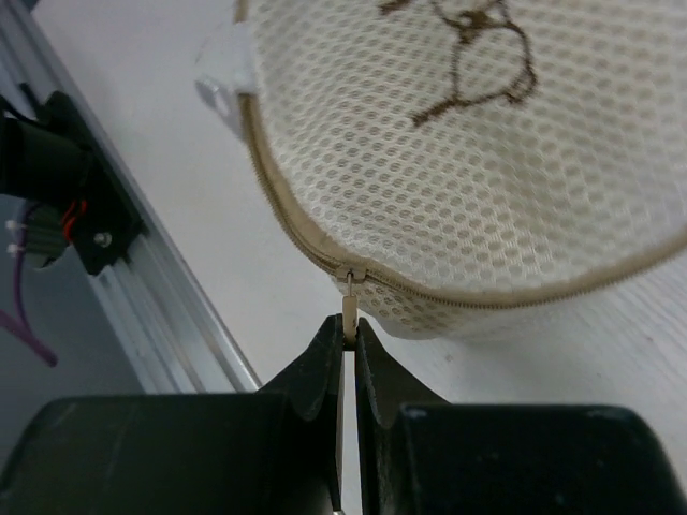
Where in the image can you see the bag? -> (472,161)
